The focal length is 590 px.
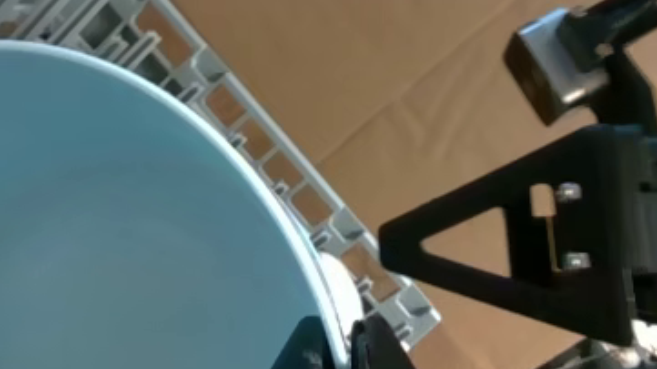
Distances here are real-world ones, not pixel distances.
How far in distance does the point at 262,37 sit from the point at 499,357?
56.3 cm

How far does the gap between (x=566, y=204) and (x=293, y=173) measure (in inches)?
13.53

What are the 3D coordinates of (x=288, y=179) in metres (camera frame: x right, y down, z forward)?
(-0.036, -0.006, 0.540)

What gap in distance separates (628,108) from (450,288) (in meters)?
0.103

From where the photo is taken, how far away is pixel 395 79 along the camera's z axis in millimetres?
763

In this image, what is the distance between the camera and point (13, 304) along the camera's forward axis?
0.458ft

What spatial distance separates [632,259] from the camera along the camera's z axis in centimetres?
19.2

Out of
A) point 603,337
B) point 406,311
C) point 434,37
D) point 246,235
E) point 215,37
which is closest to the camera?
point 246,235

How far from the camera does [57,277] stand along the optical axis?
5.45 inches

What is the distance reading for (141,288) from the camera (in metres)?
0.135

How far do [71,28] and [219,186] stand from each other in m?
0.448

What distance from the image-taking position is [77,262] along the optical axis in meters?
0.137

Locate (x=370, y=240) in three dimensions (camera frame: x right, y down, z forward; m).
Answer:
(0.039, 0.051, 0.546)

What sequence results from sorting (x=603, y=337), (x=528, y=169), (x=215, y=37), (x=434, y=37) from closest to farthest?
(x=603, y=337) < (x=528, y=169) < (x=434, y=37) < (x=215, y=37)

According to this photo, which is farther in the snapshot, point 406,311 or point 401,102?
point 401,102

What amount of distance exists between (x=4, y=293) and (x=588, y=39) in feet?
0.717

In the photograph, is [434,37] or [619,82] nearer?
[619,82]

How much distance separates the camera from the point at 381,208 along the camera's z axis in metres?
0.814

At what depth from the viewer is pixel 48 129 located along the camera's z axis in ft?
0.393

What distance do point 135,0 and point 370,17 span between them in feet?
1.072

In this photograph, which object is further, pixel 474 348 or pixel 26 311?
pixel 474 348

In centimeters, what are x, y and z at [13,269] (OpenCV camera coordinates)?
(-7.2, 1.9, 13.8)

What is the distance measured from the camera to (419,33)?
0.741 meters
